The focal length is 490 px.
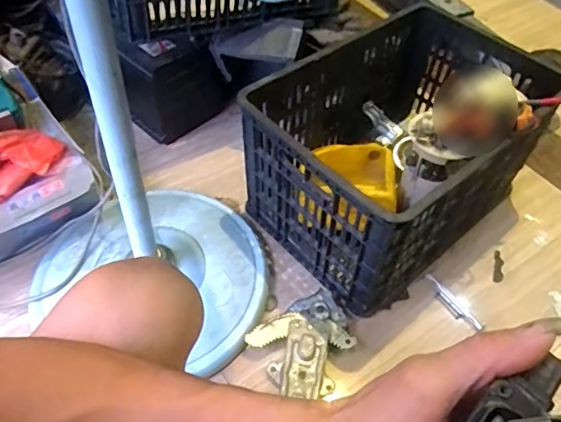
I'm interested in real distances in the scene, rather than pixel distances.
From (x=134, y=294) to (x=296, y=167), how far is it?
1.428 feet

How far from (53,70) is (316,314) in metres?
0.75

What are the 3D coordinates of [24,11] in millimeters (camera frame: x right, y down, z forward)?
(-554, -432, 1067)

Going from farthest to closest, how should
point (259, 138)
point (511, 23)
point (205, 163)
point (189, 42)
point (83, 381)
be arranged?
point (511, 23) → point (205, 163) → point (189, 42) → point (259, 138) → point (83, 381)

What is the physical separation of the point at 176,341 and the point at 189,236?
1.784 ft

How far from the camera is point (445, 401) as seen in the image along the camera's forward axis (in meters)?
0.22

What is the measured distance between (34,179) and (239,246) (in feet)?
1.18

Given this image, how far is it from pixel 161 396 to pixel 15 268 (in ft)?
2.38

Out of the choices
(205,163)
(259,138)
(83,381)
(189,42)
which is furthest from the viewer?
(205,163)

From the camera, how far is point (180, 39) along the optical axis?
36.71 inches

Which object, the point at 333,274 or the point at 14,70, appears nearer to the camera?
the point at 333,274

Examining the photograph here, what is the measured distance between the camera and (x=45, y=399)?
26.4 centimetres

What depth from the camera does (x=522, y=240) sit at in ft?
3.07

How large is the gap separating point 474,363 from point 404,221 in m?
0.42

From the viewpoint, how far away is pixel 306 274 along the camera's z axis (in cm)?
88.3

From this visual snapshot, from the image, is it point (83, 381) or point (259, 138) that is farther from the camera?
point (259, 138)

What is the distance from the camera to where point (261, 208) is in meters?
0.92

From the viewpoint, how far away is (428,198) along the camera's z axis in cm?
64.9

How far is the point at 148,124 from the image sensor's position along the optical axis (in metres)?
1.02

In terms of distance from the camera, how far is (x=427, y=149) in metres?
0.82

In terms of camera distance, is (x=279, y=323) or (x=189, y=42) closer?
(x=279, y=323)

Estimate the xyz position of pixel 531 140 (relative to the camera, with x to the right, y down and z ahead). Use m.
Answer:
(0.432, -0.121, 0.845)

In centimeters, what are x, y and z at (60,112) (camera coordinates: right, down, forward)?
(-48.4, -21.7, 108.9)
